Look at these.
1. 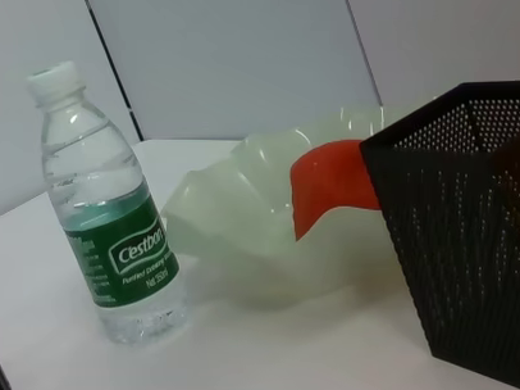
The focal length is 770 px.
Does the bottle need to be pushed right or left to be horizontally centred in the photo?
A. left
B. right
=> B
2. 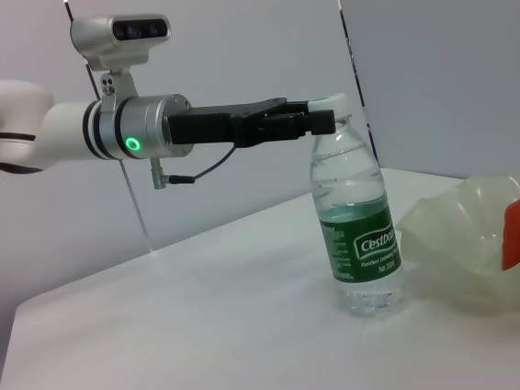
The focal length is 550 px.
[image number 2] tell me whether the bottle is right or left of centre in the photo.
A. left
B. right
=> B
